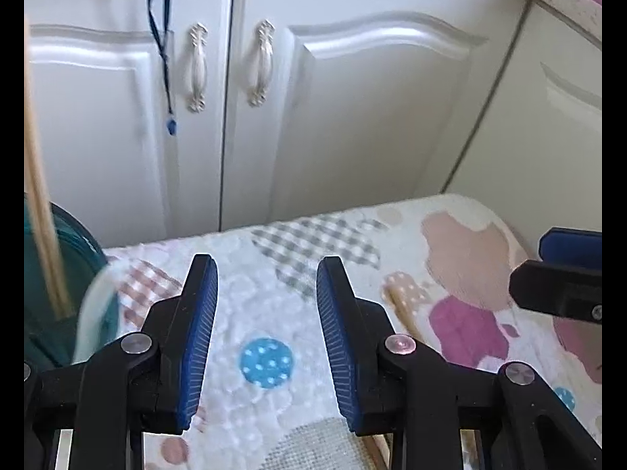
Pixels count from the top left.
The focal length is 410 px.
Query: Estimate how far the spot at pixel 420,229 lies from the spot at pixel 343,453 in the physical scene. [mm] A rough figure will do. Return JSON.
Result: {"answer_mm": 238}
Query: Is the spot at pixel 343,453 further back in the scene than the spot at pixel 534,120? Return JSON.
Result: {"answer": false}
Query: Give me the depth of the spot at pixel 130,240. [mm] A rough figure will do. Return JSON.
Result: {"answer_mm": 580}
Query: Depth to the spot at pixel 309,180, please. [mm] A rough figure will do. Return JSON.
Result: {"answer_mm": 621}
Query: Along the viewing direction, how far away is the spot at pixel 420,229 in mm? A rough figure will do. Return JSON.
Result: {"answer_mm": 417}
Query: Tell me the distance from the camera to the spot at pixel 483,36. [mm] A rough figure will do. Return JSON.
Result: {"answer_mm": 506}
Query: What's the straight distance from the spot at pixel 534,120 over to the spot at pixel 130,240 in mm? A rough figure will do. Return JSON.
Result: {"answer_mm": 655}
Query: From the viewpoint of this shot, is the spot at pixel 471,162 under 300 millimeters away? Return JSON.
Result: {"answer": false}
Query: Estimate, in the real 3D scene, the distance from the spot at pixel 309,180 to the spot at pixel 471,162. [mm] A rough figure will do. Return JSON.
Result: {"answer_mm": 319}
